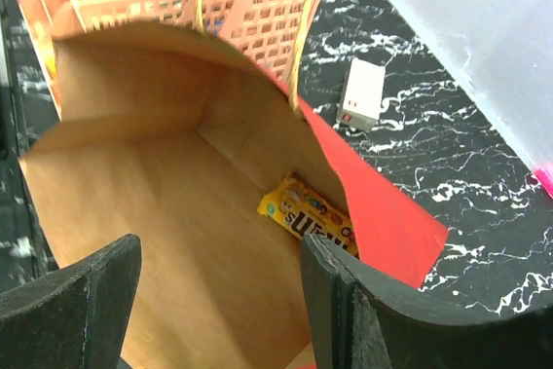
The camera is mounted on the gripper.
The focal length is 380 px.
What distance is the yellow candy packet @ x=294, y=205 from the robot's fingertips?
31.1 cm
